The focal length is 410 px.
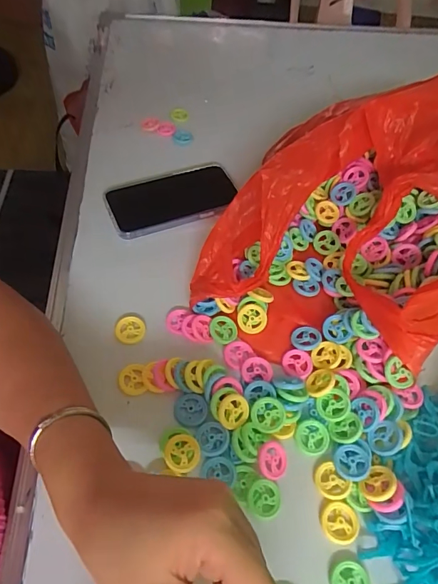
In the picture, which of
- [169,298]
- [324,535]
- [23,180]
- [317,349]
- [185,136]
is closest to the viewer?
[324,535]

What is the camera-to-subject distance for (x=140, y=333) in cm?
40.6

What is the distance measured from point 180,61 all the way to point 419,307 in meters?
0.835

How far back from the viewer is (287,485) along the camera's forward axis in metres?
0.336

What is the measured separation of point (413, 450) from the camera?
346mm

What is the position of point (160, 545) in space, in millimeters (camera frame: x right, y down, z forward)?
(-29, 123, 197)

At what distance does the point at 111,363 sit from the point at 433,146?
0.450 metres

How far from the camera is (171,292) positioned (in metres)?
0.474

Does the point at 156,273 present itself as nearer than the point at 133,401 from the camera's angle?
No

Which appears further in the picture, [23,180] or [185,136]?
[23,180]

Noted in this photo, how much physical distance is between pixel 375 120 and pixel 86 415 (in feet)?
1.381

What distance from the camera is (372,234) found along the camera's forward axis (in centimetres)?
43.8

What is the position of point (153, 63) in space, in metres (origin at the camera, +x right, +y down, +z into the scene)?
(-0.149, -0.517, 0.938)

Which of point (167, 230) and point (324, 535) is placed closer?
point (324, 535)

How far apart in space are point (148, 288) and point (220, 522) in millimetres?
309

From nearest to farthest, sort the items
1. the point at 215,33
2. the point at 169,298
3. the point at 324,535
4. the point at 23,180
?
the point at 324,535
the point at 169,298
the point at 215,33
the point at 23,180

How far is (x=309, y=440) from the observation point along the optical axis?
357 mm

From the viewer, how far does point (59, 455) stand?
0.816ft

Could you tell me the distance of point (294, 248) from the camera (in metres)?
0.480

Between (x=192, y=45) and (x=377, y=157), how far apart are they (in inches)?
23.87

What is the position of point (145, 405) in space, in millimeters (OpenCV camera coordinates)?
(-66, 102, 364)

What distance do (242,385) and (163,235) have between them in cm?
20.7

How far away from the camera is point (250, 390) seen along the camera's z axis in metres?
0.372
